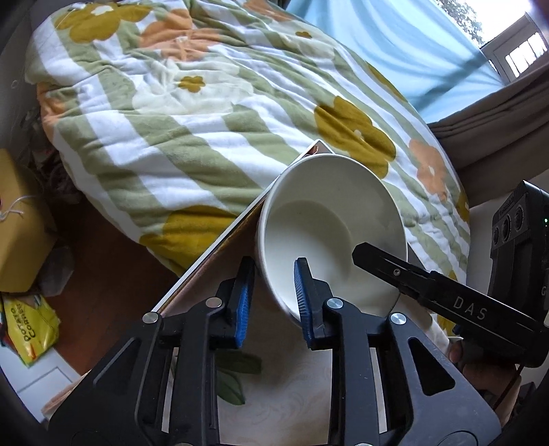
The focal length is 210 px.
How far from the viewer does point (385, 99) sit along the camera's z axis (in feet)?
2.111

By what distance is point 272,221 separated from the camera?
139mm

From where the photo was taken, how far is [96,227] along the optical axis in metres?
0.623

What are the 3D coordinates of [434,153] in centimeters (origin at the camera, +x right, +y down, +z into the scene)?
(66.7, -23.5, 67.5)

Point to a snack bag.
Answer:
(30,329)

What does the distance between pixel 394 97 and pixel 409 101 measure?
433 millimetres

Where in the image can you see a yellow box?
[17,223]

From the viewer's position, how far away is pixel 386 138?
556 mm

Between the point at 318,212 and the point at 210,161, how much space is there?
23.5cm

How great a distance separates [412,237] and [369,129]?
0.326 m

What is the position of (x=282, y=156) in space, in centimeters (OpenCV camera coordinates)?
(1.3, -9.9, 38.6)

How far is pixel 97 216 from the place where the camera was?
63.3cm

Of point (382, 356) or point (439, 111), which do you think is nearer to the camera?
point (382, 356)

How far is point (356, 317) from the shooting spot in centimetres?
6.7

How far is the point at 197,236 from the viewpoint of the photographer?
1.031 feet

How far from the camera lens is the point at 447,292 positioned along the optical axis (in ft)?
0.238

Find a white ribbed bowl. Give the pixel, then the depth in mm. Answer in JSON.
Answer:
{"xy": [329, 233], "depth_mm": 157}

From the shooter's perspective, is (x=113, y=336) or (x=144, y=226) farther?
(x=113, y=336)

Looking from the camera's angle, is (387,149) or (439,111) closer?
(387,149)

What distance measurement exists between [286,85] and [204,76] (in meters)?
0.203
